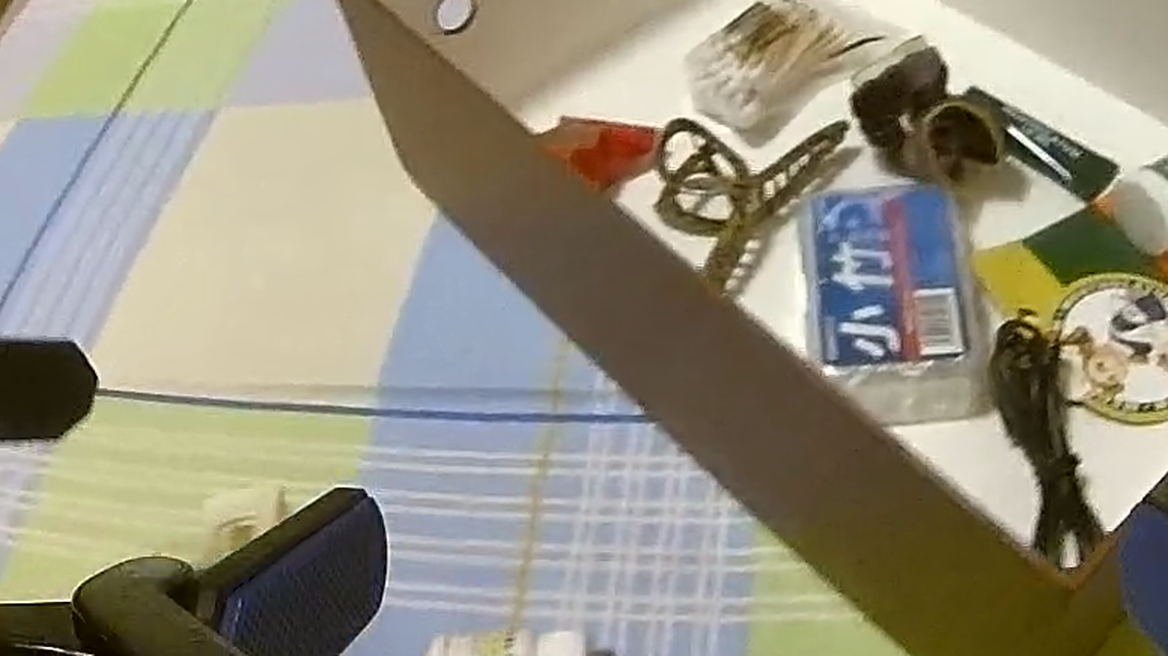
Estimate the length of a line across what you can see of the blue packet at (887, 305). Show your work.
Real span ~ 5.6 cm
Edge pixels: (806, 315), (973, 296)
Span in pixels = sqrt((973 - 806)**2 + (315 - 296)**2) = 168 px
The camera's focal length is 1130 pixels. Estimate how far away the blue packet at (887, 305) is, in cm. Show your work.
Depth = focal length * real span / span in pixels = 1130 * 5.6 / 168 = 37.7 cm
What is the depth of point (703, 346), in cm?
29.7
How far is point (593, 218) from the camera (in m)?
0.307
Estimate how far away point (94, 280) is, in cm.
46.0
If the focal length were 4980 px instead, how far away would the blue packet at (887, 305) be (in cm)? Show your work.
Depth = focal length * real span / span in pixels = 4980 * 5.6 / 168 = 166.0 cm
